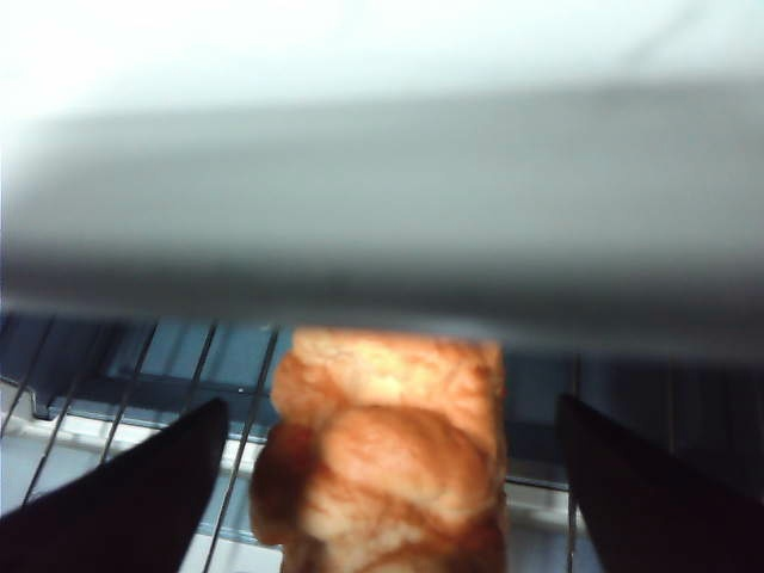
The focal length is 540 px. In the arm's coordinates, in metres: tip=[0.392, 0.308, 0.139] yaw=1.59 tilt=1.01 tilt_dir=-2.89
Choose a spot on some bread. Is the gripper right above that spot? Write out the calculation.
Bread: at (388, 467)
Where the gripper would land: (395, 414)
Offset right in the picture ~ 0.005 m
Offset up in the picture ~ -0.017 m
Picture right, in the arm's axes = (cos(yaw), sin(yaw)) = (cos(1.59), sin(1.59)) = (-0.019, 1.000)
Picture up, in the arm's axes = (-sin(yaw), cos(yaw)) = (-1.000, -0.019)
Move = offset right * picture right + offset up * picture up = 0.005 * (-0.019, 1.000) + (-0.017) * (-1.000, -0.019) = (0.017, 0.005) m
New position = tip + move = (0.392, 0.308) + (0.017, 0.005) = (0.409, 0.313) m
Distance to move = sqrt(0.017**2 + 0.005**2) = 0.018 m
Lined up (within 0.02 m)? 0.018 < 0.02, so yes
